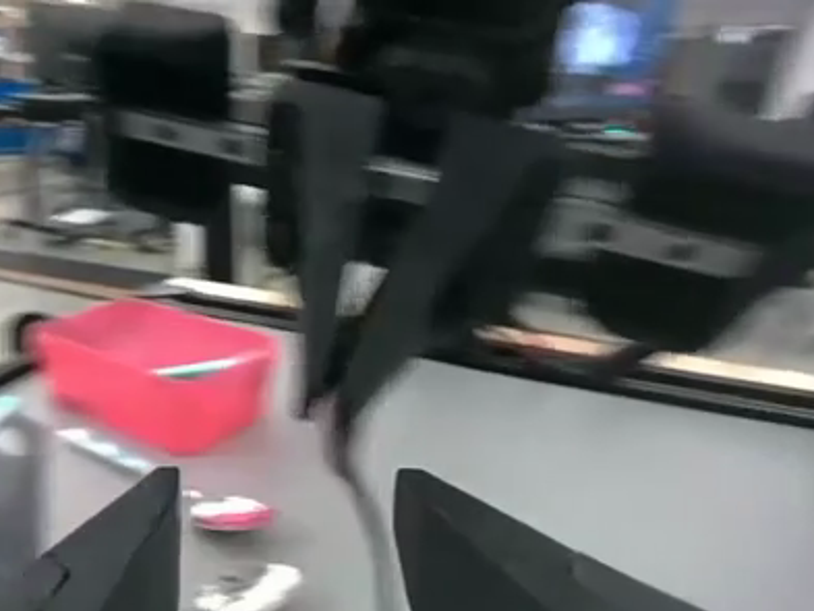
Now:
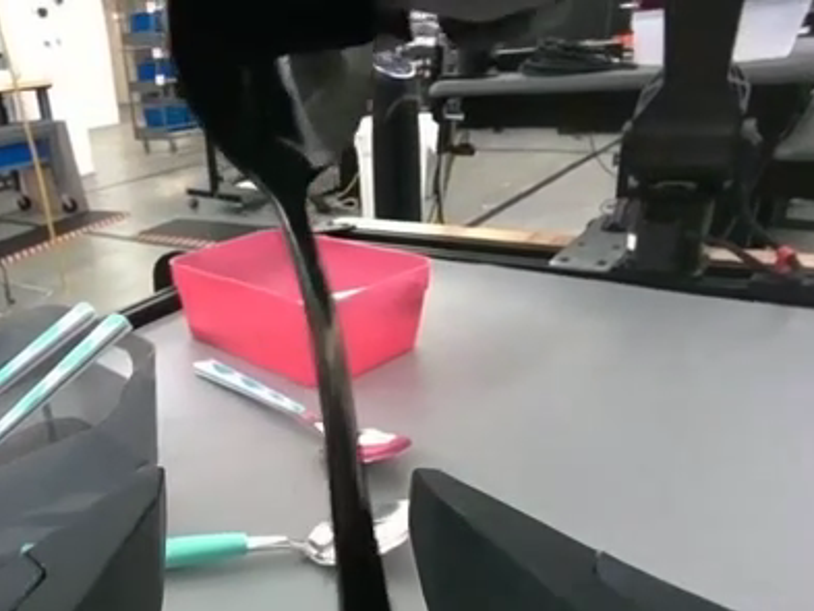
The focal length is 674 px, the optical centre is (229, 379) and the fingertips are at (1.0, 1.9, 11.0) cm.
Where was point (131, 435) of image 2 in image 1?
[10, 508]
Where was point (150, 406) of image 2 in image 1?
[31, 480]
